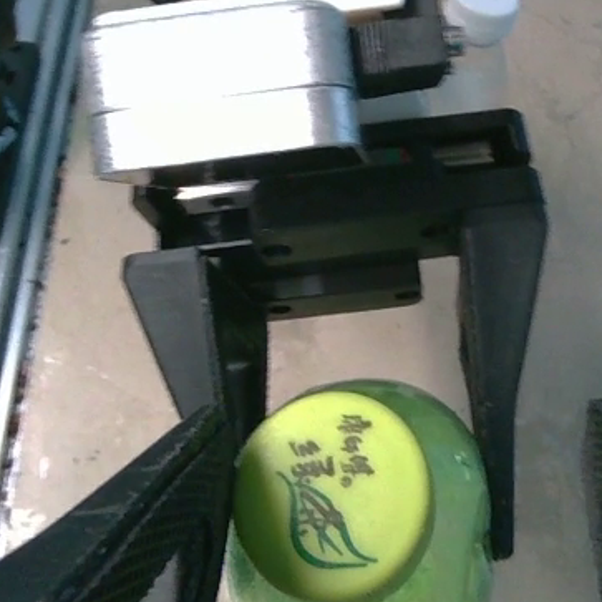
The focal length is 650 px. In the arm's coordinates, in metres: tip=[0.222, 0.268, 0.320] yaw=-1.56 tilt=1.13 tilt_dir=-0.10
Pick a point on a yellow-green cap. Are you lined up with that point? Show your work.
Yellow-green cap: pixel (337, 493)
Spot straight below the gripper: (409, 437)
Error right in the image ≈ -0.010 m
Error up in the image ≈ -0.008 m
Image right, in the arm's axes = (cos(yaw), sin(yaw)) = (cos(-1.56), sin(-1.56)) = (0.011, -1.000)
Image up, in the arm's axes = (-sin(yaw), cos(yaw)) = (1.000, 0.011)
Move = error right × image right + error up × image up = -0.010 × (0.011, -1.000) + (-0.008) × (1.000, 0.011) = (-0.008, 0.010) m
Target = tip + move = (0.222, 0.268) + (-0.008, 0.010) = (0.214, 0.278) m
Distance to move = √((-0.008)² + 0.010²) = 0.013 m
Lined up (within 0.02 m)? 0.013 < 0.02, so yes
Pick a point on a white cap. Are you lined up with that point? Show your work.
White cap: pixel (483, 7)
Spot straight below the gripper: (409, 437)
Error right in the image ≈ 0.068 m
Error up in the image ≈ 0.275 m
Image right, in the arm's axes = (cos(yaw), sin(yaw)) = (cos(-1.56), sin(-1.56)) = (0.011, -1.000)
Image up, in the arm's axes = (-sin(yaw), cos(yaw)) = (1.000, 0.011)
Move = error right × image right + error up × image up = 0.068 × (0.011, -1.000) + 0.275 × (1.000, 0.011) = (0.276, -0.065) m
Target = tip + move = (0.222, 0.268) + (0.276, -0.065) = (0.498, 0.203) m
Distance to move = √(0.276² + (-0.065)²) = 0.284 m
Lined up (within 0.02 m)? 0.284 ≥ 0.02, so no
